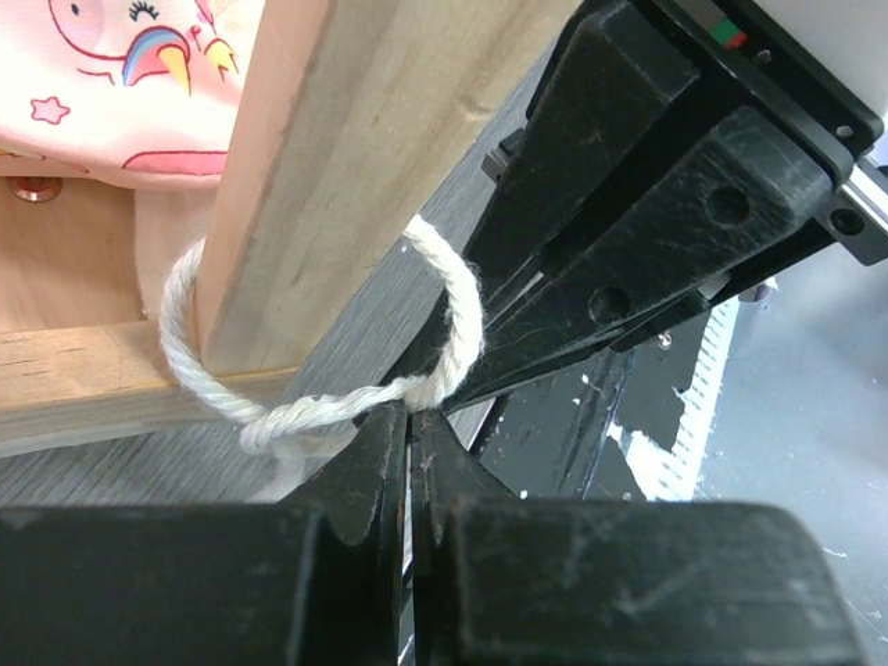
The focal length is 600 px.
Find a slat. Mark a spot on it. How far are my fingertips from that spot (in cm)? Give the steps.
Where the fingertips would meet: at (405, 409), depth ≈ 14.9 cm
Slat: at (380, 75), depth ≈ 5.8 cm
Ahead = object depth - fingertip depth = 5.8 - 14.9 = -9.1 cm
Right of the fingertips ≈ -0.1 cm
Down from the fingertips ≈ -4.3 cm
Distance = √(ahead² + right² + down²) = √((-9.1)² + (-0.1)² + (-4.3)²) = 10.1 cm
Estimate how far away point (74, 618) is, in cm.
3.1
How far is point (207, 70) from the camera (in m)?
0.12
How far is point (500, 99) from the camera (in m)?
0.07
